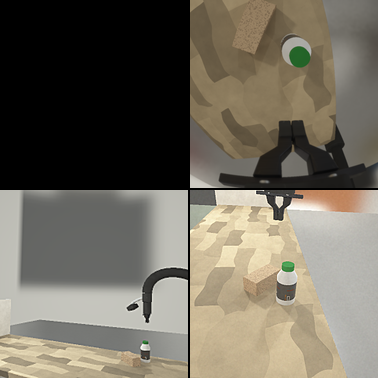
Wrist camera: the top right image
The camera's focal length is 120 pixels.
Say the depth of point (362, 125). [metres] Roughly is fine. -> Maybe 1.61 m.
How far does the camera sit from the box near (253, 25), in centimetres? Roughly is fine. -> Around 19 cm.
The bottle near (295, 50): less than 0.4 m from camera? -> Yep.
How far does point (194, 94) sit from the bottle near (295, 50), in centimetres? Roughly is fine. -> It comes to 34 cm.
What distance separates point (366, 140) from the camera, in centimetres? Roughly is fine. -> Looks like 192 cm.
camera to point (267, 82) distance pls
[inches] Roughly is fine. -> Looks like 12 in.
